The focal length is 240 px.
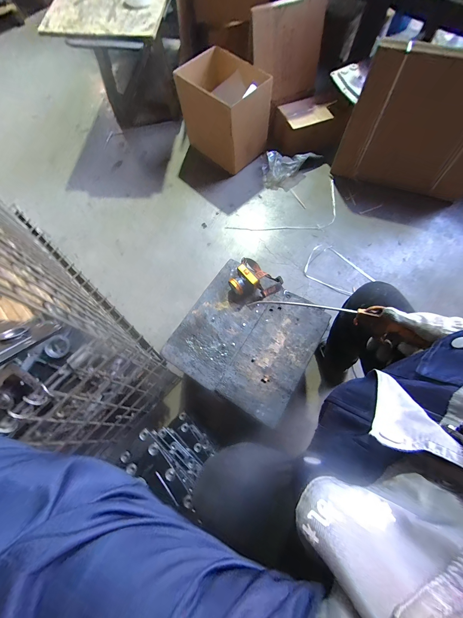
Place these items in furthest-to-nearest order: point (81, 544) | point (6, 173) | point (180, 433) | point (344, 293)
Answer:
point (6, 173), point (344, 293), point (180, 433), point (81, 544)

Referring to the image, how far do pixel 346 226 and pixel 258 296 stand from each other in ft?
2.07

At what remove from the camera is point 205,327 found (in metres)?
0.67

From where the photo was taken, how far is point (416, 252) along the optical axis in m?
0.96

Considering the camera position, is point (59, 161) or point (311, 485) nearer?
point (311, 485)

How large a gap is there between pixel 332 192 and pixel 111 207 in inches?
42.86

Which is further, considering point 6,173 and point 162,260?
point 6,173

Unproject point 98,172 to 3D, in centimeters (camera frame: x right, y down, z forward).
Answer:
(-74.9, -76.8, 132.6)

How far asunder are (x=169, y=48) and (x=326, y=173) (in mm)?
1091

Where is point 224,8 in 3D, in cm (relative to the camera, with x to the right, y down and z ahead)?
(-3.0, -128.8, 100.8)

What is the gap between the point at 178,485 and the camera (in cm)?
47.7

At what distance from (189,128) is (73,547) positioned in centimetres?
155.1

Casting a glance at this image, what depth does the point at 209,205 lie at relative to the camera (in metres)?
1.18

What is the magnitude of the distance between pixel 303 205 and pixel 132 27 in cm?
102.9

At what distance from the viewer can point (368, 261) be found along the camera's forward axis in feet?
3.28

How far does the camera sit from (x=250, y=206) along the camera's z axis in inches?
45.21

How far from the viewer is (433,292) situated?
94.7cm

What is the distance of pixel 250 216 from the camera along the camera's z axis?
112.6 centimetres

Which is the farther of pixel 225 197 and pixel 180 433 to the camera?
pixel 225 197

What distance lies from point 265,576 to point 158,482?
1.396ft

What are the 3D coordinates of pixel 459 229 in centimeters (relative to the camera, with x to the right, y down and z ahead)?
(91.6, -32.0, 94.4)

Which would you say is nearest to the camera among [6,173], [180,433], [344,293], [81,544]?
[81,544]

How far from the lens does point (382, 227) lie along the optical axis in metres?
1.00
